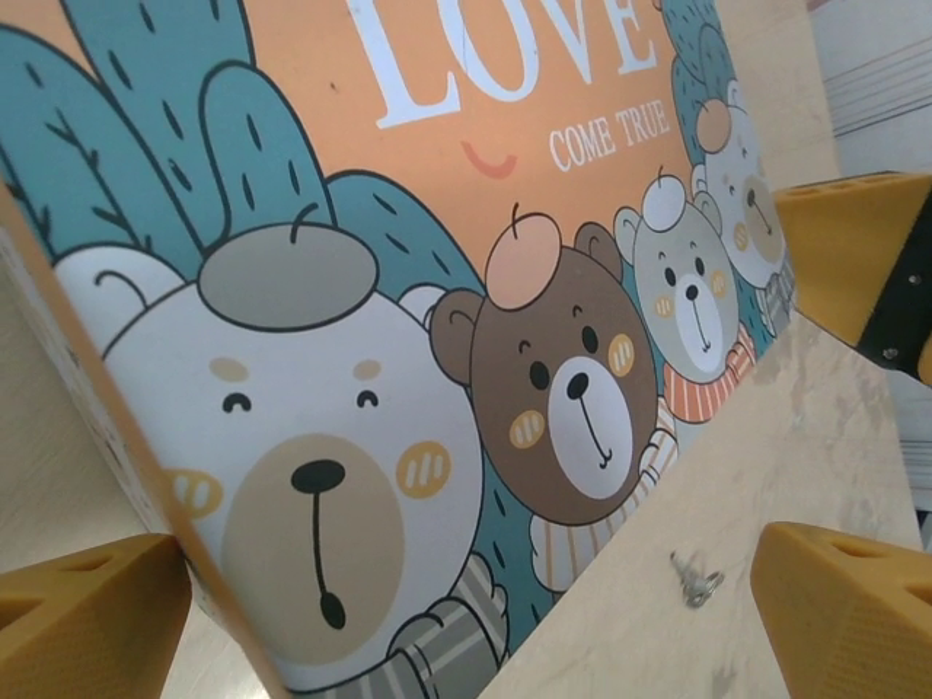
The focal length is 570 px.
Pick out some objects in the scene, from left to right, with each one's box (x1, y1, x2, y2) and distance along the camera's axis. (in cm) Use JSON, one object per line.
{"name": "cartoon bear box", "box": [55, 224, 508, 699], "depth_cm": 6.9}
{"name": "cartoon bear box", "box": [431, 214, 677, 594], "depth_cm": 9.6}
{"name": "cartoon bear box", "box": [615, 175, 756, 449], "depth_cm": 12.7}

